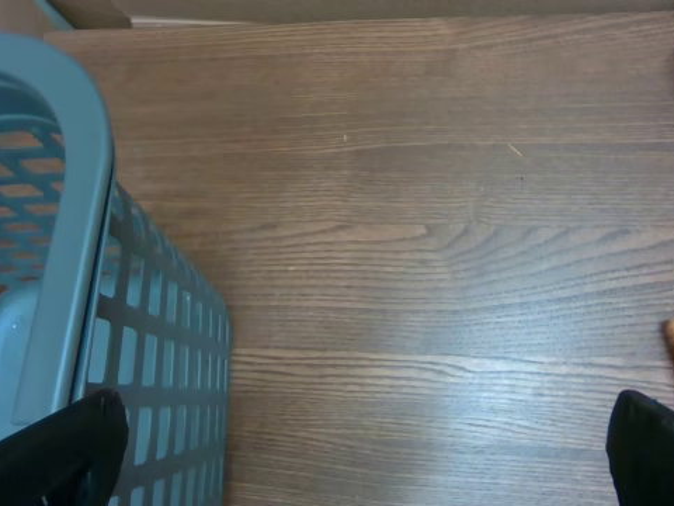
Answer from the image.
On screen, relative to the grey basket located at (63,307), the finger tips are lower.
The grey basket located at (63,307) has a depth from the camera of 149 millimeters.
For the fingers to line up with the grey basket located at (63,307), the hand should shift 97 millimeters to the left.
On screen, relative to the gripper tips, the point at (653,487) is lower.
